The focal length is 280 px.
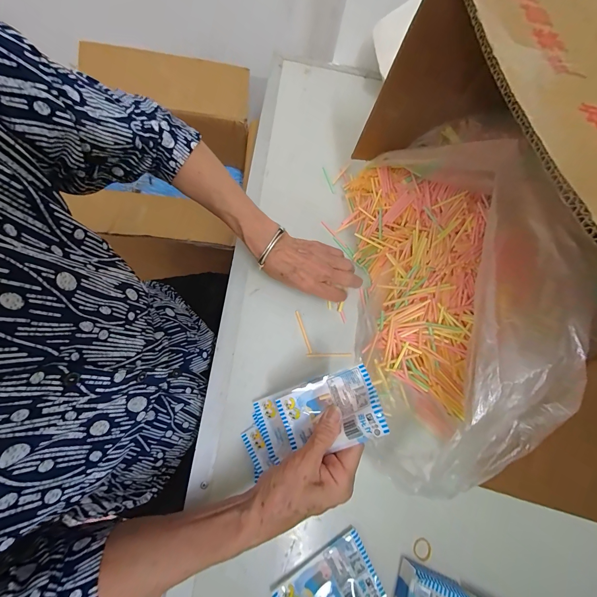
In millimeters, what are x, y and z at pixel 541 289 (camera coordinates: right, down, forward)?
(201, -7, 232)

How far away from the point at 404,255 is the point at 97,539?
0.48m

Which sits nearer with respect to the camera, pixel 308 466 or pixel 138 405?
pixel 308 466

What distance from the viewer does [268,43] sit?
0.85 meters

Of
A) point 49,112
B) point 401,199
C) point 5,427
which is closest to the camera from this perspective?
point 5,427

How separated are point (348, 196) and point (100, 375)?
17.33 inches

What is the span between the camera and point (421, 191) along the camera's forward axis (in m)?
0.47

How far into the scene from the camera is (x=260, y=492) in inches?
9.59

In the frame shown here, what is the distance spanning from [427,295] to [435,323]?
4.1cm

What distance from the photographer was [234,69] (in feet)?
2.25

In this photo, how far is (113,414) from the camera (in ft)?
0.88

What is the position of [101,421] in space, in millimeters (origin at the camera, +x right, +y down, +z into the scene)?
(-182, 113, 258)

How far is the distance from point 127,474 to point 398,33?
847 millimetres

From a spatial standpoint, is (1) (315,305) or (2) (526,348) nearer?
(2) (526,348)

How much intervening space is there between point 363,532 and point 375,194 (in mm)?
482

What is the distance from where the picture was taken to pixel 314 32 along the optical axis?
2.582 ft

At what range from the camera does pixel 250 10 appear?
2.647 feet

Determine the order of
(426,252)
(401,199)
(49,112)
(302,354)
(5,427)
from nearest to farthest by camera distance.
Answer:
1. (5,427)
2. (49,112)
3. (302,354)
4. (426,252)
5. (401,199)

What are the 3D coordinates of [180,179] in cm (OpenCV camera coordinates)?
(-14.8, -14.8, 35.1)

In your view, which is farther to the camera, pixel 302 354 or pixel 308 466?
pixel 302 354

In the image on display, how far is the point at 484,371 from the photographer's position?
0.21m

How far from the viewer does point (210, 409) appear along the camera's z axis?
34.5 cm

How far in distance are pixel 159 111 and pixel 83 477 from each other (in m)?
0.38
